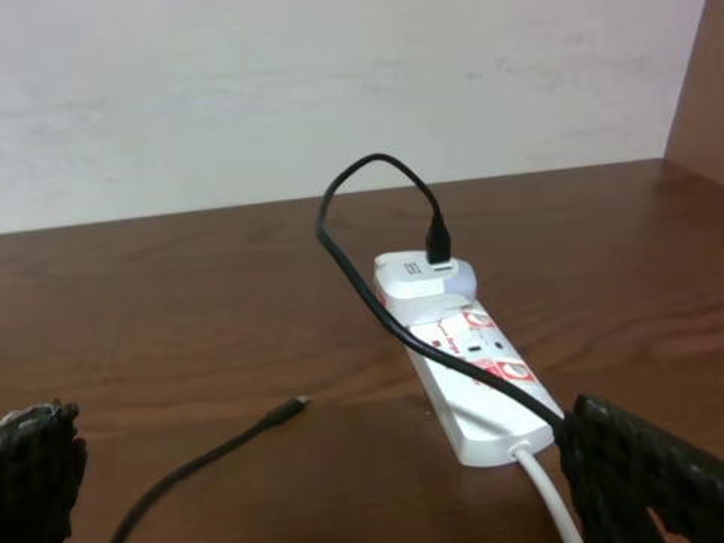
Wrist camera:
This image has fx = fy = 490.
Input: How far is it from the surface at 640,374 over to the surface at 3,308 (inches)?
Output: The surface at 640,374 and the surface at 3,308 sit about 20.4 inches from each other.
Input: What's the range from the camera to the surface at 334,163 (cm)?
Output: The z-distance from the camera to the surface at 334,163 is 58.9 centimetres.
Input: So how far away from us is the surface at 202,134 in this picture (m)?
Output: From the lens, the surface at 202,134 is about 0.537 metres away.
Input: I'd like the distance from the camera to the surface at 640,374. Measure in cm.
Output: The surface at 640,374 lies at roughly 33.6 centimetres from the camera.
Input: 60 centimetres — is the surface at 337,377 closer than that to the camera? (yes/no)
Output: yes
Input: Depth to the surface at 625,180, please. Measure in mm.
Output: In this image, the depth of the surface at 625,180 is roughly 609 millimetres.
